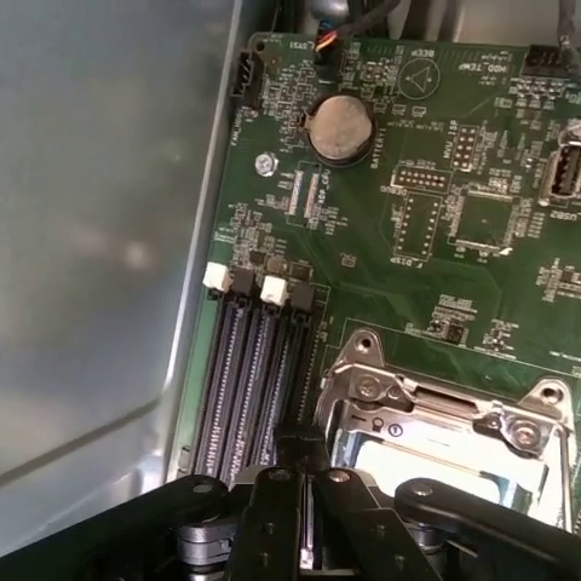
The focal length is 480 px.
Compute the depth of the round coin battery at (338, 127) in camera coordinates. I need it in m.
0.149 m
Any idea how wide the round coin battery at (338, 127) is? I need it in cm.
2.1 cm
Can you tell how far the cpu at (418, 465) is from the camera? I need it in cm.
14.6 cm
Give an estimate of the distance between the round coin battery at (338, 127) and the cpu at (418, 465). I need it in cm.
10.7 cm
